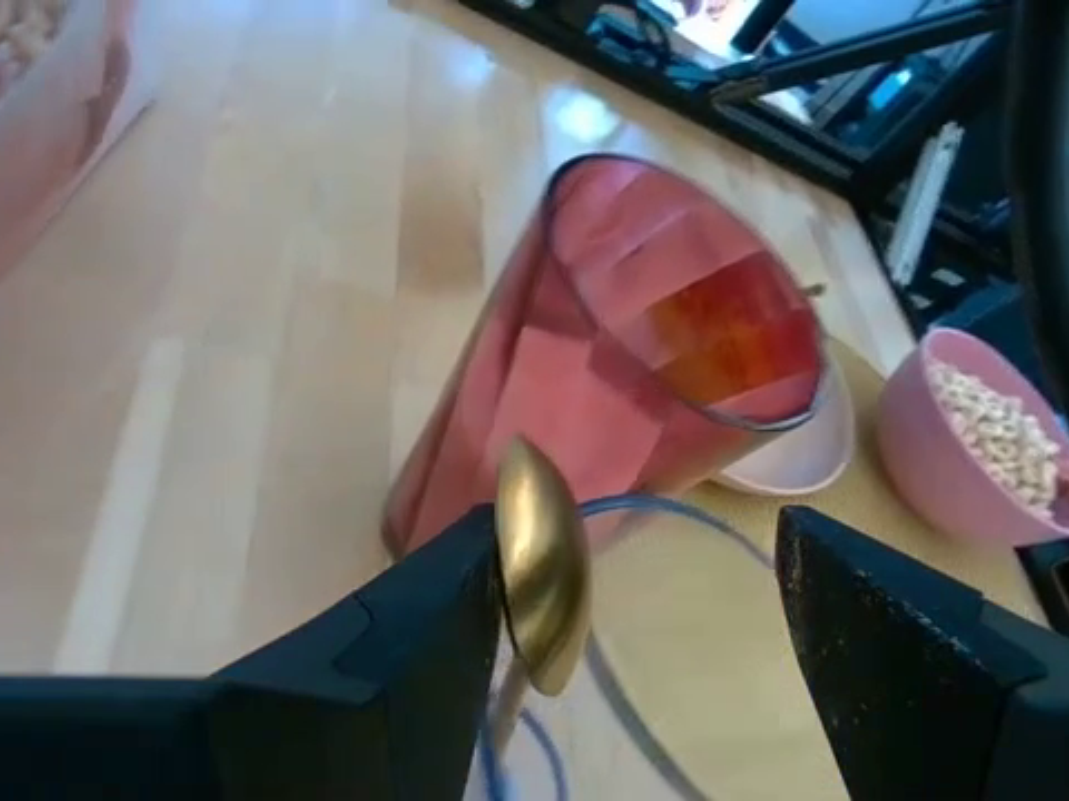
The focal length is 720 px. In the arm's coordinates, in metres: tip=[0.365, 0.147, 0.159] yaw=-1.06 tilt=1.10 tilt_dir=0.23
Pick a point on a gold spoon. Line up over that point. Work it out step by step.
Gold spoon: pixel (557, 608)
Going straight down, the gripper lands at: (341, 771)
Offset right in the picture ≈ -0.010 m (as if seen from straight overhead; perspective puts the point's pixel right of the landing spot)
Offset up in the picture ≈ -0.012 m (as if seen from straight overhead; perspective puts the point's pixel above the landing spot)
Picture right, in the arm's axes = (cos(yaw), sin(yaw)) = (cos(-1.06), sin(-1.06)) = (0.489, -0.872)
Picture up, in the arm's axes = (-sin(yaw), cos(yaw)) = (0.872, 0.489)
Move = offset right · picture right + offset up · picture up = -0.010 · (0.489, -0.872) + (-0.012) · (0.872, 0.489) = (-0.015, 0.003) m
Goal = tip + move = (0.365, 0.147) + (-0.015, 0.003) = (0.350, 0.150) m
Length of the move = √((-0.015)² + 0.003²) = 0.015 m
Already lined up (within 0.02 m)? 0.015 < 0.02, so yes
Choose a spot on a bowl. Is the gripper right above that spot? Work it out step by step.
Bowl: pixel (945, 486)
Going straight down, the gripper lands at: (341, 771)
Offset right in the picture ≈ 0.331 m
Offset up in the picture ≈ 0.189 m
Picture right, in the arm's axes = (cos(yaw), sin(yaw)) = (cos(-1.06), sin(-1.06)) = (0.489, -0.872)
Picture up, in the arm's axes = (-sin(yaw), cos(yaw)) = (0.872, 0.489)
Move = offset right · picture right + offset up · picture up = 0.331 · (0.489, -0.872) + 0.189 · (0.872, 0.489) = (0.327, -0.196) m
Goal = tip + move = (0.365, 0.147) + (0.327, -0.196) = (0.692, -0.049) m
Length of the move = √(0.327² + (-0.196)²) = 0.381 m
Lined up (within 0.02 m)? 0.381 ≥ 0.02, so no
